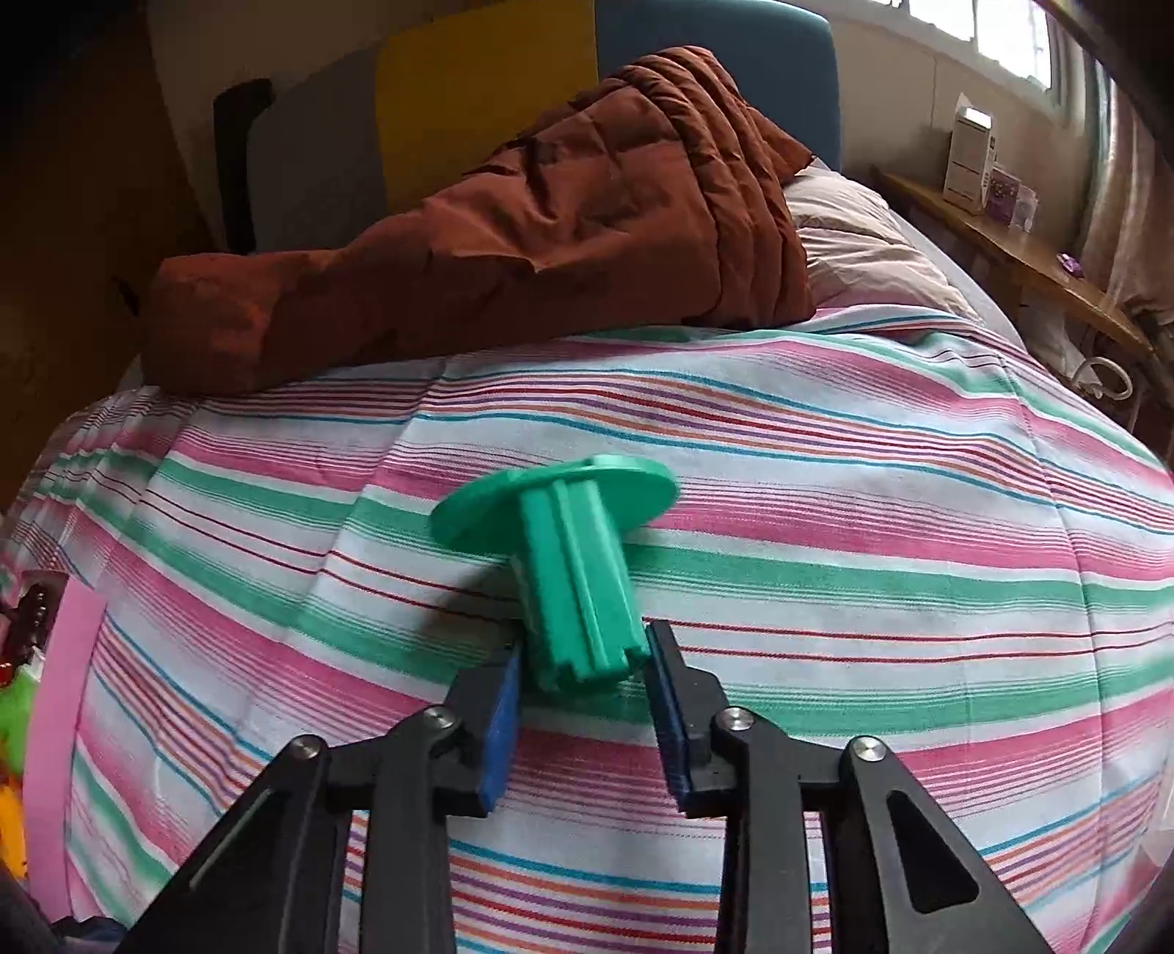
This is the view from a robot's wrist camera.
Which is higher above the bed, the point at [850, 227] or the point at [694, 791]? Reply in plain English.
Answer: The one that's higher is the point at [694, 791].
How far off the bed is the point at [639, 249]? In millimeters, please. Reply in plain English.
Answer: Measured up from the bed, the point at [639, 249] is at 37 mm.
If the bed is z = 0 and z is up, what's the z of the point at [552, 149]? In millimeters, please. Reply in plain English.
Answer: Measured up from the bed, the point at [552, 149] is at 75 mm.
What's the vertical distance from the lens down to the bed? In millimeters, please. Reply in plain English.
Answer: The camera is 126 mm above the bed.
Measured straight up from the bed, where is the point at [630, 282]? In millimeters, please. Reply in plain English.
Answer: The point at [630, 282] is 24 mm above the bed.
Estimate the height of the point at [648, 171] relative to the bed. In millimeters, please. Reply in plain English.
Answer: Measured up from the bed, the point at [648, 171] is at 65 mm.
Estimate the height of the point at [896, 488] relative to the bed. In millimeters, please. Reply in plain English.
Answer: The point at [896, 488] is 0 mm above the bed.
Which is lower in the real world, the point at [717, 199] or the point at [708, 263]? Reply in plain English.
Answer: The one that's lower is the point at [708, 263].
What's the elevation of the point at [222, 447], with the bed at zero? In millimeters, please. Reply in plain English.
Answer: Relative to the bed, the height of the point at [222, 447] is 0 mm.
